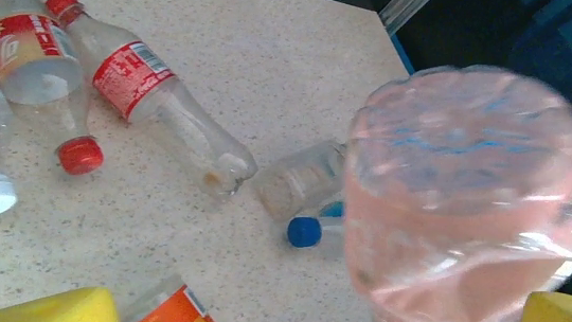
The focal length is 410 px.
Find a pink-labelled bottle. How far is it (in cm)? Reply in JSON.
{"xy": [131, 76], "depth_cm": 35.7}
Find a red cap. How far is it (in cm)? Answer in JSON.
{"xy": [79, 154], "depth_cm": 31.4}
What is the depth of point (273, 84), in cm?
54.8
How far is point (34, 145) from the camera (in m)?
0.339
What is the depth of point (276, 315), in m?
0.391
